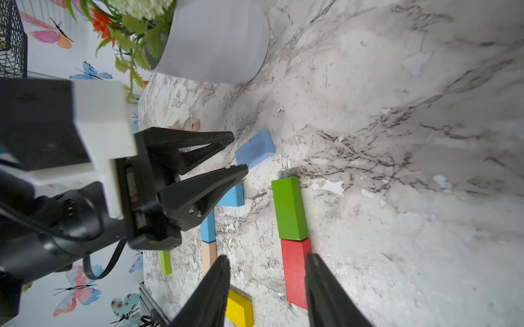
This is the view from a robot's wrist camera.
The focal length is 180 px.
(1) How much further along its pointing direction must the tool tip go to reach the level of the light blue block near (233, 198)?
(A) 6.0 inches (B) 3.2 inches
Solution: (A)
(2) to get to the yellow end block near (239, 309), which way does the gripper go and how far on each axis
(A) right: 1.4 inches, down: 7.7 inches, forward: 3.1 inches (B) left: 1.4 inches, up: 7.7 inches, forward: 3.1 inches (C) left: 1.4 inches, down: 7.7 inches, forward: 3.1 inches (D) right: 1.4 inches, up: 7.7 inches, forward: 3.1 inches
Solution: (C)
(3) Determine if the end effector, advanced 8.6 inches along its pointing direction, would still be short of the green wooden brick near (286, 193).
(A) No (B) Yes
Solution: (A)
(4) How far to go forward till I'm level with the paler blue block near (208, 236)?
(A) 6.6 inches (B) 9.4 inches
Solution: (A)
(5) Determine whether the gripper is lined up with the light blue block near (233, 198) to a tolerance of 2 inches.
(A) No (B) Yes
Solution: (A)
(6) Tell me which way, left or right, the TCP should go for the green wooden brick near (286, 193).
(A) left (B) right
Solution: (B)
